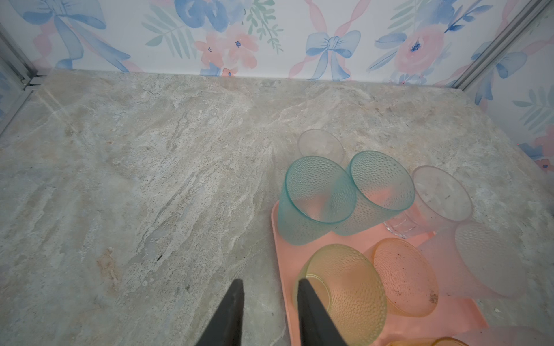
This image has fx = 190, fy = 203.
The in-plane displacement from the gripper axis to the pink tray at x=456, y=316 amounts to 26 cm right and 20 cm down.
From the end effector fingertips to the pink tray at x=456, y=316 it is 34 cm.
